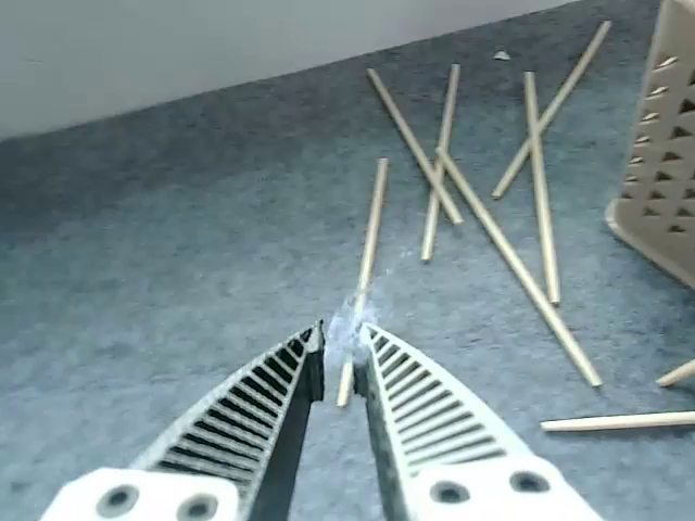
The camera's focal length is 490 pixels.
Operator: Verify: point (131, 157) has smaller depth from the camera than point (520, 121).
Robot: no
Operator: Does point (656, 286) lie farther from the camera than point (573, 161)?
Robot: no
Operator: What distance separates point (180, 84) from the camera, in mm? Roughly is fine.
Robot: 481 mm
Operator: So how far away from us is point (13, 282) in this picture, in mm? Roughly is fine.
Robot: 416 mm
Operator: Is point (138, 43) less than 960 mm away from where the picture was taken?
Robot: yes
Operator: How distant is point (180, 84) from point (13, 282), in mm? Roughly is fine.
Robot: 234 mm
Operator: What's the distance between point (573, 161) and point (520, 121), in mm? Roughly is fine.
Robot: 53 mm
